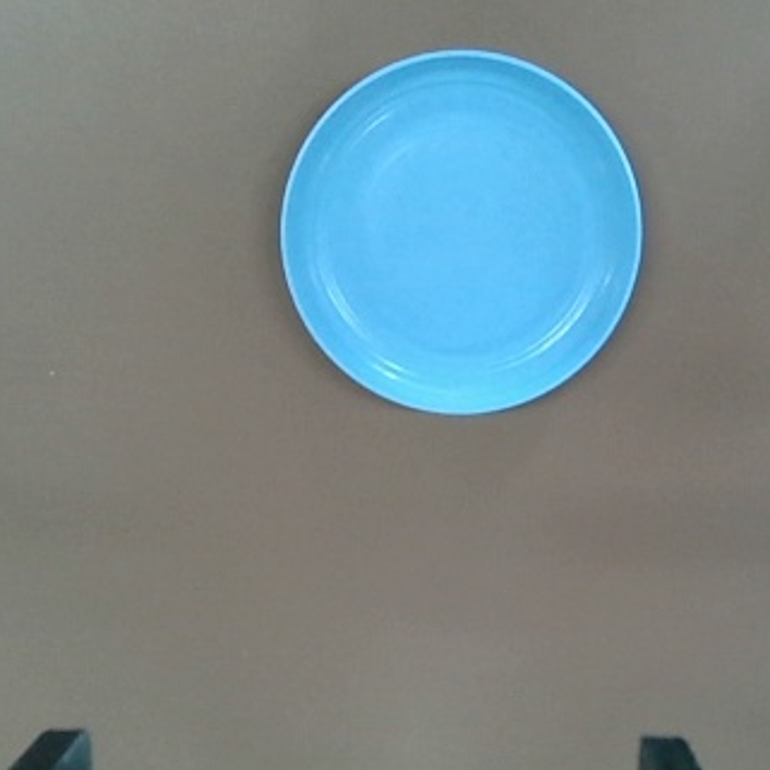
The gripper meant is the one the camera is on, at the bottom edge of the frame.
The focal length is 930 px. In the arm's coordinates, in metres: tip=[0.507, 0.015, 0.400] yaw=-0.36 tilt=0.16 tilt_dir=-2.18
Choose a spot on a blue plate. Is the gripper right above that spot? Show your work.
Blue plate: at (464, 207)
Going straight down, the gripper lands at: (437, 339)
Gap right in the picture ~ 0.016 m
Gap up in the picture ~ 0.077 m
Picture right, in the arm's axes = (cos(yaw), sin(yaw)) = (cos(-0.36), sin(-0.36)) = (0.936, -0.352)
Picture up, in the arm's axes = (-sin(yaw), cos(yaw)) = (0.352, 0.936)
Move = gap right * picture right + gap up * picture up = 0.016 * (0.936, -0.352) + 0.077 * (0.352, 0.936) = (0.042, 0.066) m
Target = tip + move = (0.507, 0.015) + (0.042, 0.066) = (0.549, 0.081) m
Distance to move = sqrt(0.042**2 + 0.066**2) = 0.078 m
Lined up (within 0.02 m)? 0.078 >= 0.02, so no
